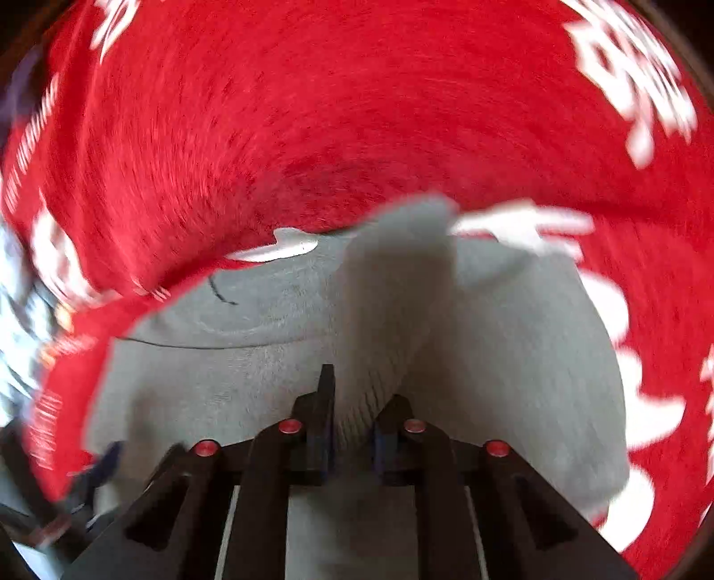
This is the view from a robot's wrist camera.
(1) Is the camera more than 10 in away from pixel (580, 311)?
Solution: no
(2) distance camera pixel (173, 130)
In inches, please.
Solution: 5.9 in
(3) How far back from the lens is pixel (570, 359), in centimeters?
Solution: 9.8 cm
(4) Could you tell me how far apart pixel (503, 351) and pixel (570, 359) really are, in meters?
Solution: 0.036 m
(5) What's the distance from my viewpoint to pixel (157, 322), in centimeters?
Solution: 25.8 cm
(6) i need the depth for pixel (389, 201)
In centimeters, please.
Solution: 17.4 cm
